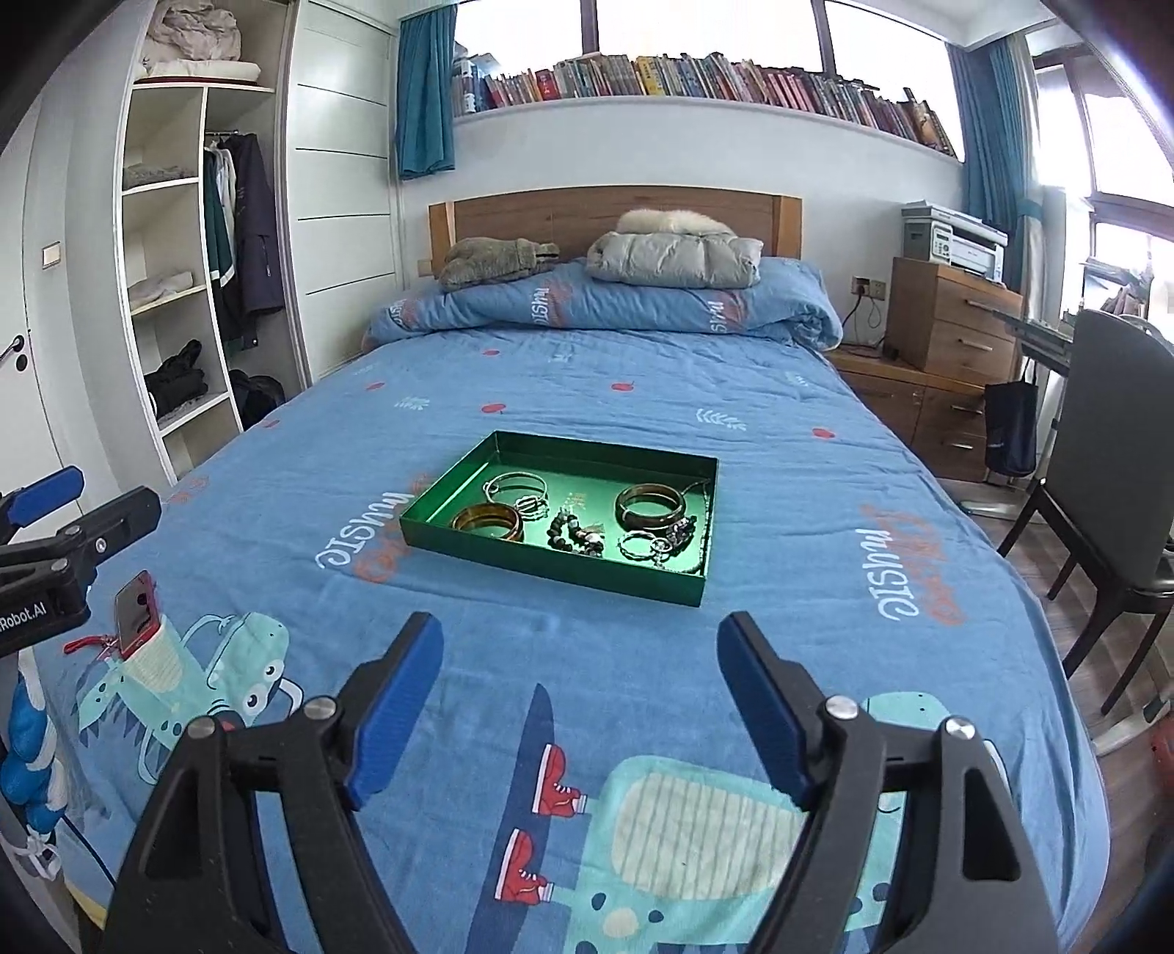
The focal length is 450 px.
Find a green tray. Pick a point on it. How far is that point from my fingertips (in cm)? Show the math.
Where the fingertips would meet: pixel (584, 618), depth ≈ 12.9 cm
Green tray: pixel (585, 475), depth ≈ 55.7 cm
Ahead = object depth - fingertip depth = 55.7 - 12.9 = 42.8 cm
Right of the fingertips ≈ 0.4 cm
Down from the fingertips ≈ -6.0 cm
Total distance = √(ahead² + right² + down²) = √(42.8² + 0.4² + (-6.0)²) = 43.2 cm
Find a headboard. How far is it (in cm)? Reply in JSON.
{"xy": [564, 216], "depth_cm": 158.8}
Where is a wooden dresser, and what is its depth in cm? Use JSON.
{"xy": [935, 412], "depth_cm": 132.2}
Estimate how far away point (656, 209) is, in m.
1.503
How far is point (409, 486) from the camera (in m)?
0.549
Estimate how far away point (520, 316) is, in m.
1.348
